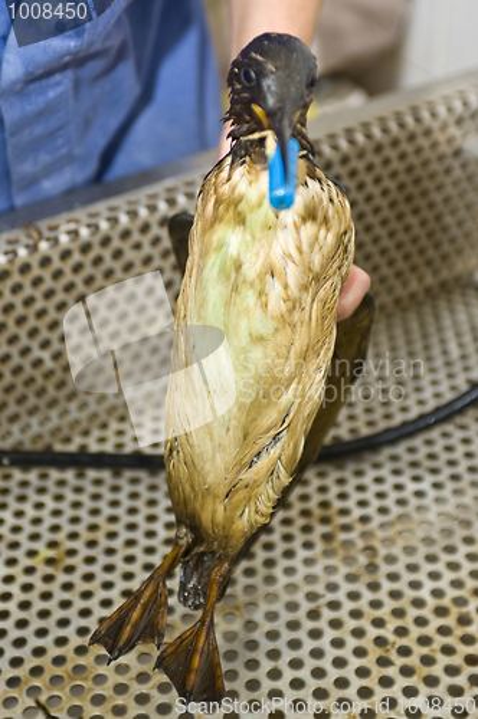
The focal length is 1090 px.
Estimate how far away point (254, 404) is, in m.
0.70
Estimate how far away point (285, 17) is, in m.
0.94
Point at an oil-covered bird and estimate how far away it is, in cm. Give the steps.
Position in the image: (258, 327)
Opposite edges: (189, 695), (304, 45)
Apparent size = √((304 − 189)² + (695 − 45)²) = 660 px
True size ≈ 41.8 cm
Depth = focal length × true size ÷ apparent size = 1090 × 41.8 ÷ 660 = 69.0 cm
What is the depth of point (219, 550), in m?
0.77
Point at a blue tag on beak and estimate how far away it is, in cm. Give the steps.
Position in the image: (280, 180)
Opposite edges: (278, 209), (291, 137)
Apparent size = √((291 − 278)² + (209 − 137)²) = 73 px
True size ≈ 4.1 cm
Depth = focal length × true size ÷ apparent size = 1090 × 4.1 ÷ 73 = 61.2 cm
